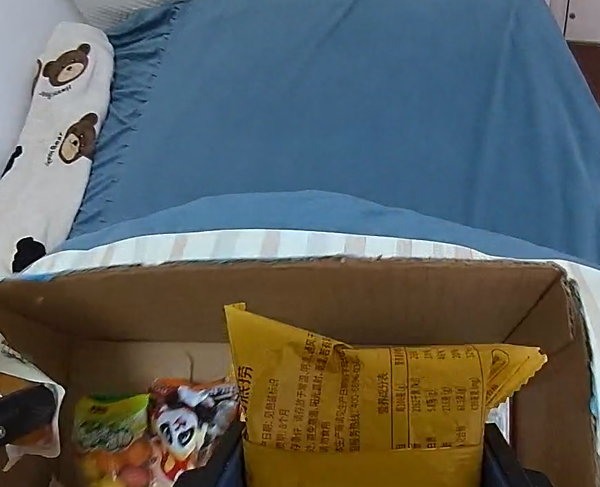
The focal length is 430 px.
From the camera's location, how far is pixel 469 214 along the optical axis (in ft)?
2.019

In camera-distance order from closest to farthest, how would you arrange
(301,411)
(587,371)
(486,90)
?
(301,411) < (587,371) < (486,90)

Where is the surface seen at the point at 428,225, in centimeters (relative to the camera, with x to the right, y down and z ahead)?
(11.0, -1.8, 35.9)

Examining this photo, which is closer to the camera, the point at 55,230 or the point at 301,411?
the point at 301,411

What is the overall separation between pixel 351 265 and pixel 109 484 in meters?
0.204

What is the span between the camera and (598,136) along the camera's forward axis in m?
0.617

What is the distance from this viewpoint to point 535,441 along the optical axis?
16.5 centimetres

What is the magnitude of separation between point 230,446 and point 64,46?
57.10 inches

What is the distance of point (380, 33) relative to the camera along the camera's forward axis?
35.69 inches

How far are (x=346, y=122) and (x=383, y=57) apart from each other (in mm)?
202

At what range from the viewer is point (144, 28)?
1.282 metres

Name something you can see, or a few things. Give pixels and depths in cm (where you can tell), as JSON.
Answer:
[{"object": "yellow packet", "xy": [365, 473], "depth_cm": 8.8}, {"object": "bun", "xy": [1, 383]}]

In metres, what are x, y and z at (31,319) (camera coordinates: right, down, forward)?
(-0.194, 0.044, 0.259)

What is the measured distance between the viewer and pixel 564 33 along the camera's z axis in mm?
1323

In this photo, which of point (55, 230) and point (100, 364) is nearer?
point (100, 364)

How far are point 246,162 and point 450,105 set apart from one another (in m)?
0.408

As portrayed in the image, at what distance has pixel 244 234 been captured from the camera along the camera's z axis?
33.5 cm

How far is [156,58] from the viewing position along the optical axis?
1.168 meters
